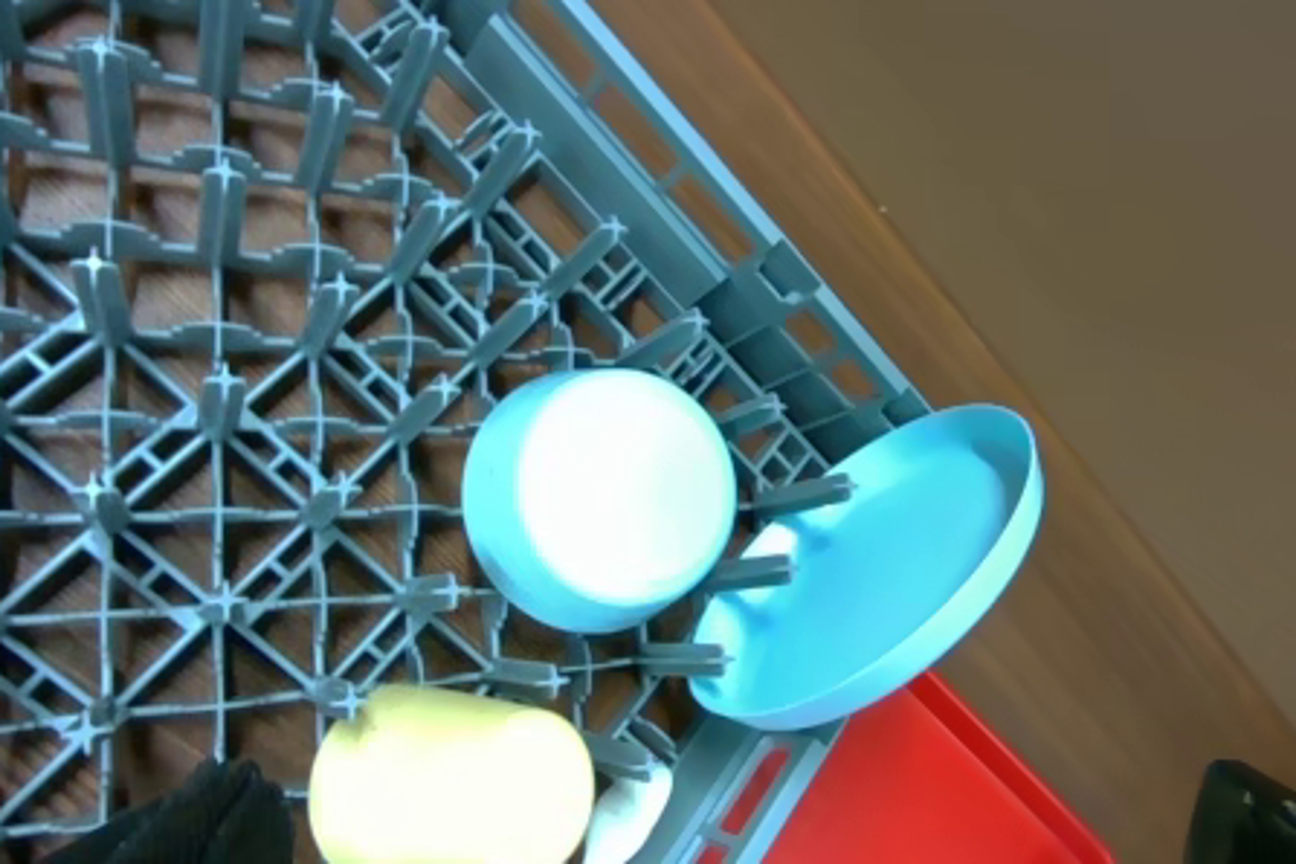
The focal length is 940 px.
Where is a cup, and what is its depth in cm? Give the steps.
Position in the image: (601, 500)
Edges: (500, 590), (691, 400)
Size in pixels = √((691 − 500)² + (590 − 400)²) = 269 px
True size ≈ 11.1 cm
Distance from the camera = focal length × true size ÷ size in pixels = 940 × 11.1 ÷ 269 = 38.8 cm
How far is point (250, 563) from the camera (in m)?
0.384
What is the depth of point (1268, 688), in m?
0.720
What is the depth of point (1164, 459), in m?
0.611
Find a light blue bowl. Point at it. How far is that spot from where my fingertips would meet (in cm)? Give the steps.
Where the fingertips would meet: at (731, 811), depth ≈ 9.5 cm
Light blue bowl: at (908, 552), depth ≈ 40.3 cm
Forward = object depth − fingertip depth = 40.3 − 9.5 = 30.8 cm
Right of the fingertips ≈ 7.3 cm
Down from the fingertips ≈ -0.2 cm
Total distance = √(forward² + right² + down²) = √(30.8² + 7.3² + (-0.2)²) = 31.7 cm
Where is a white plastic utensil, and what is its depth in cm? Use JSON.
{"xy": [627, 813], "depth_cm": 42.0}
